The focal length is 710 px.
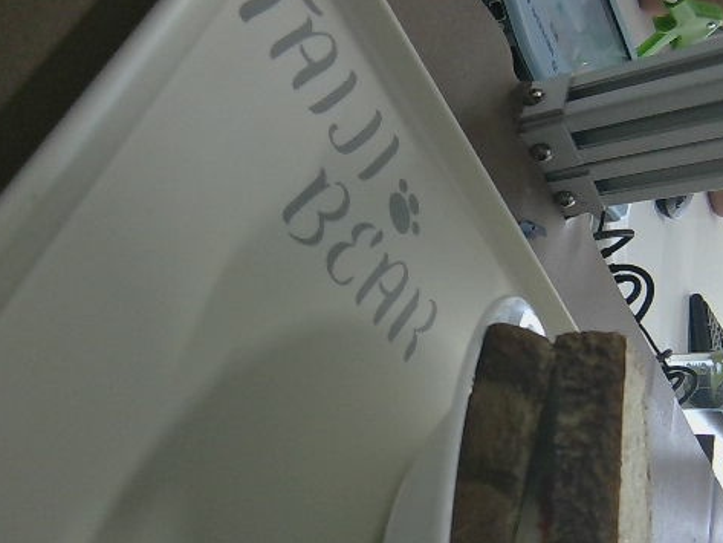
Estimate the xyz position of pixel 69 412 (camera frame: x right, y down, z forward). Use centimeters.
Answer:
(-6.1, 3.0, 15.0)

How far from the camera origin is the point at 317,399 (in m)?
0.21

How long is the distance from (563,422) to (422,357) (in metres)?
0.08

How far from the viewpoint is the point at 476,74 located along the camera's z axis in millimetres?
310

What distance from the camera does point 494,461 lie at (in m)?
0.18

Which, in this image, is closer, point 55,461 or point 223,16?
point 55,461

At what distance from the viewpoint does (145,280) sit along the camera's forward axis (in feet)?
0.55

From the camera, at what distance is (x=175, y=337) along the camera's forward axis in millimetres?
173

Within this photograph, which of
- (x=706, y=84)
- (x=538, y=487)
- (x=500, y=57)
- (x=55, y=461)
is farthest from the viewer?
(x=500, y=57)

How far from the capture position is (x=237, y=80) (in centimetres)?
19.8

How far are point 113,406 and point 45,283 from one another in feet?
0.10

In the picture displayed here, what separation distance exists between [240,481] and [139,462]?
3.2cm

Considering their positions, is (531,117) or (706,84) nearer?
(706,84)

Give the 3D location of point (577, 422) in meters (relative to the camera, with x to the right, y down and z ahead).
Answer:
(0.055, 0.038, 0.178)

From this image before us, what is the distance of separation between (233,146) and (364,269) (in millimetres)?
64

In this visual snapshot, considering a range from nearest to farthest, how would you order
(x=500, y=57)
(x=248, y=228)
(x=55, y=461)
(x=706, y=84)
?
1. (x=55, y=461)
2. (x=248, y=228)
3. (x=706, y=84)
4. (x=500, y=57)

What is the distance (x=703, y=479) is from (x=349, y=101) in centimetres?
49.1

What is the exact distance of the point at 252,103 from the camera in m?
0.20

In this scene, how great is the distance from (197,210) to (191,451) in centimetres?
6.0

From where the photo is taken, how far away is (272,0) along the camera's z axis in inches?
8.36

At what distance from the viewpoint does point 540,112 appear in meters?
0.33

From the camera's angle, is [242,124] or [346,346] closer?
[242,124]

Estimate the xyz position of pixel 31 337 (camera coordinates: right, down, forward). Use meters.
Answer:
(-0.067, 0.013, 0.145)
